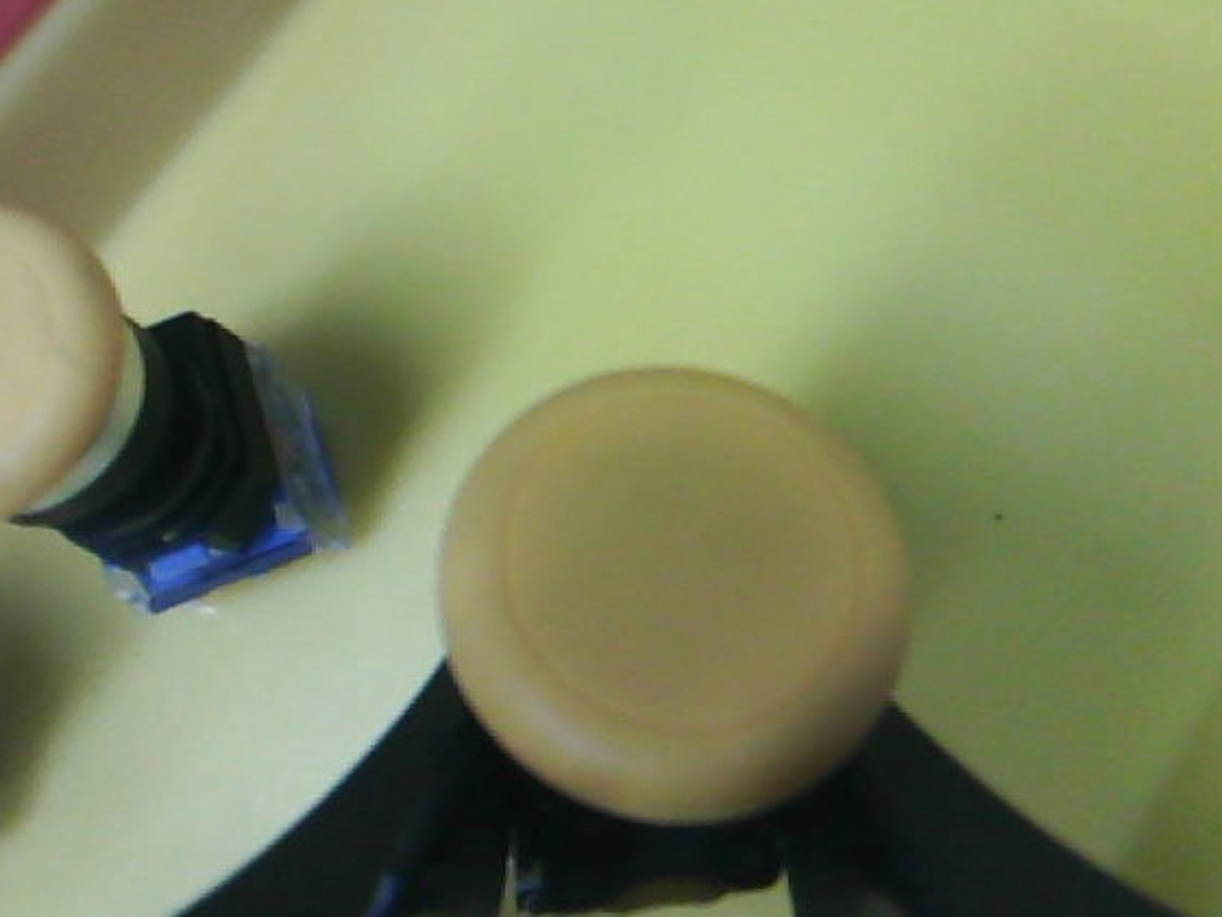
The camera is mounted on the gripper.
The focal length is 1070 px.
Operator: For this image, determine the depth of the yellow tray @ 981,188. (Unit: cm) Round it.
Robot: The camera is 19 cm from the yellow tray @ 981,188.
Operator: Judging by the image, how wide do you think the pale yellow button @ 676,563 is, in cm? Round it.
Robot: Around 3 cm across.
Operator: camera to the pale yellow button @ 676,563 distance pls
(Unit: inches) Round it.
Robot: Its depth is about 3 in.
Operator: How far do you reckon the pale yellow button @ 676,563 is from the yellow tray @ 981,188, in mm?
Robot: 136 mm or so.
